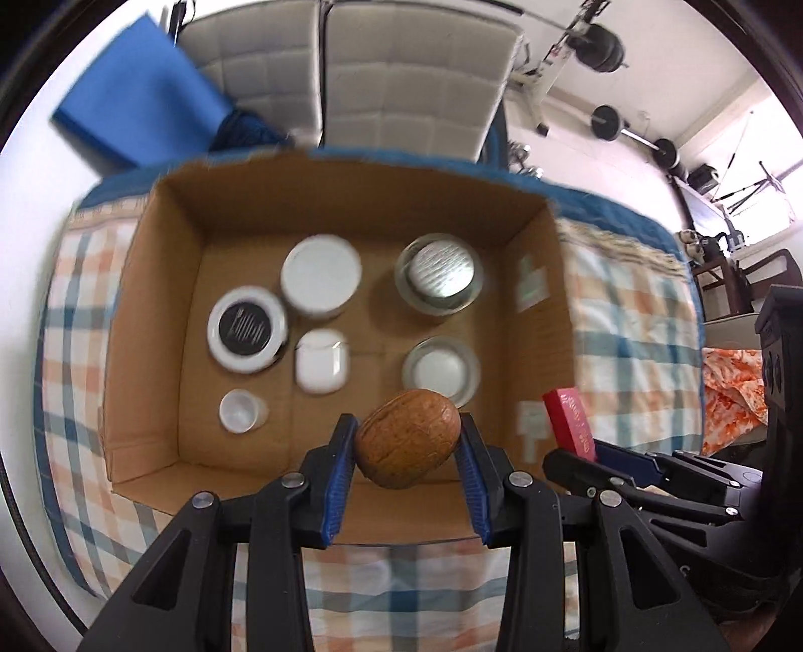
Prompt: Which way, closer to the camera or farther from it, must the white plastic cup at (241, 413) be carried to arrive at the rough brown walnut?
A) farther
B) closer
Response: B

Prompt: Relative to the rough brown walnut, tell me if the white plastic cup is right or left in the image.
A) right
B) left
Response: B

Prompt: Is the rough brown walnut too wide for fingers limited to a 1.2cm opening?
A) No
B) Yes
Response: B

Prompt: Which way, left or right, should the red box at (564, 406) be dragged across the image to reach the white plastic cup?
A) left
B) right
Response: A

